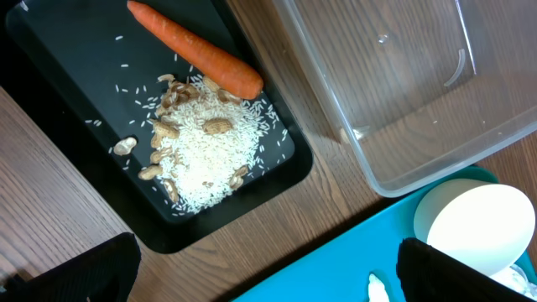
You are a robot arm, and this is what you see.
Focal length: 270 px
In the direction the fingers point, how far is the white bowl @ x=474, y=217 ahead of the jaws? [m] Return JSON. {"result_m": 0.155}
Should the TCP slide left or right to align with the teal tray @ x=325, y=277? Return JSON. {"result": "right"}
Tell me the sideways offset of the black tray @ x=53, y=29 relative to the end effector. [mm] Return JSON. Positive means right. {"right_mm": -192}
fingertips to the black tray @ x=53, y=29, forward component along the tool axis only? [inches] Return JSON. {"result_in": 7.5}
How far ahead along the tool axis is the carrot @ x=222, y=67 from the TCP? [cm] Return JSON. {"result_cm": 17.3}
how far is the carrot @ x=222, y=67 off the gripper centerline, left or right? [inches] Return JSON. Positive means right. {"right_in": -1.6}
